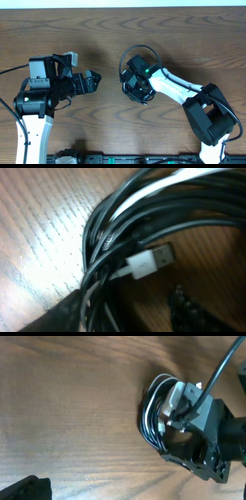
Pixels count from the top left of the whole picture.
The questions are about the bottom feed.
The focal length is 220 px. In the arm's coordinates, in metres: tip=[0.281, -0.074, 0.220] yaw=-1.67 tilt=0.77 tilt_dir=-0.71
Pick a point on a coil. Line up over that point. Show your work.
Coil: pixel (152, 416)
Where the gripper would land: (65, 459)
Error right in the picture ≈ 0.115 m
Error up in the picture ≈ 0.063 m
Picture right, in the arm's axes = (cos(yaw), sin(yaw)) = (cos(-1.67), sin(-1.67)) = (-0.099, -0.995)
Picture up, in the arm's axes = (-sin(yaw), cos(yaw)) = (0.995, -0.099)
Move = error right * picture right + error up * picture up = 0.115 * (-0.099, -0.995) + 0.063 * (0.995, -0.099) = (0.051, -0.121) m
Target = tip + move = (0.281, -0.074) + (0.051, -0.121) = (0.332, -0.195) m
Length of the move = sqrt(0.051^2 + (-0.121)^2) = 0.131 m
Lined up already (within 0.02 m)? 0.131 >= 0.02, so no
